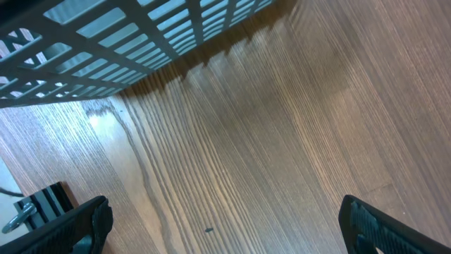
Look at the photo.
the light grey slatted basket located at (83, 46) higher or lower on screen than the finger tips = higher
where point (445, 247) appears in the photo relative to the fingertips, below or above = below
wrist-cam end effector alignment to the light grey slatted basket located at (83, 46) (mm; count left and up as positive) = (86, 56)
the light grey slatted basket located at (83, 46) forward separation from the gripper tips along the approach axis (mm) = 74
